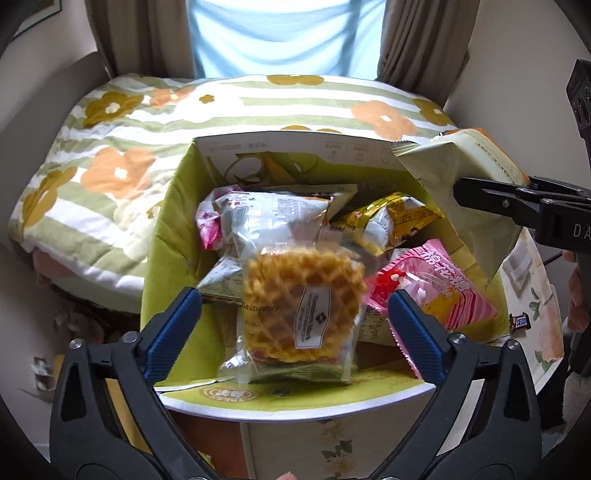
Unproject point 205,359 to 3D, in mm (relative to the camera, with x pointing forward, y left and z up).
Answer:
(170, 83, -121)

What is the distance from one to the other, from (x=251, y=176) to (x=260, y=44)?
1131mm

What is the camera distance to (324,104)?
0.812 meters

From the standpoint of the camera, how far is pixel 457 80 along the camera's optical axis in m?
0.880

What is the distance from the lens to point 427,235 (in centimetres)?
26.2

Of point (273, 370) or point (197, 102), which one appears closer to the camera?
point (273, 370)

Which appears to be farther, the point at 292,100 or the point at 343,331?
the point at 292,100

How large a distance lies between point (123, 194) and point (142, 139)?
0.269m

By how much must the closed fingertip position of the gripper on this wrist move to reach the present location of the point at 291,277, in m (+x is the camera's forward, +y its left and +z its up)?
(0.011, 0.003, 0.003)

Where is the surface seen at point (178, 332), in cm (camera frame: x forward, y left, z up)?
(7.8, 4.9, -4.3)

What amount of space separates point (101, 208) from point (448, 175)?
67.7 cm

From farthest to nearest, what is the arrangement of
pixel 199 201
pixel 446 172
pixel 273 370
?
1. pixel 199 201
2. pixel 273 370
3. pixel 446 172

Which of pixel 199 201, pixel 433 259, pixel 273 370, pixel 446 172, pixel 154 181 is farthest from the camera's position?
pixel 154 181

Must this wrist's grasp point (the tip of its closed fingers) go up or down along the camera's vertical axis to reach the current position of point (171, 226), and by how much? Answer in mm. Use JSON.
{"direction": "up", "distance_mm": 35}

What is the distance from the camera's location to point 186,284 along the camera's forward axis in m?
0.183

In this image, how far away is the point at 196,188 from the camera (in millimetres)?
223

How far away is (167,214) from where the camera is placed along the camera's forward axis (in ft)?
0.552

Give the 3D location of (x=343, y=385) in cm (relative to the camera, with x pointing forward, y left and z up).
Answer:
(15.0, -3.9, -12.9)

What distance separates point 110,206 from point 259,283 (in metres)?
0.565

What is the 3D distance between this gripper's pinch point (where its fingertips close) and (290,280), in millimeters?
12

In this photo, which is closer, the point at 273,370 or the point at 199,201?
the point at 273,370

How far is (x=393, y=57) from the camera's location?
0.908 meters

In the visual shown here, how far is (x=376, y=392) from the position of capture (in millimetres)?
119

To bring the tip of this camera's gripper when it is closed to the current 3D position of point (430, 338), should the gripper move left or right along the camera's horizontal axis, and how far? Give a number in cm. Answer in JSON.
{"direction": "right", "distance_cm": 5.0}

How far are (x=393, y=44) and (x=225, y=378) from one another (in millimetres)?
1422

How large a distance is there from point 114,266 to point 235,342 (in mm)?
391

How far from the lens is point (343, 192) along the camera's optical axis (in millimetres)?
266
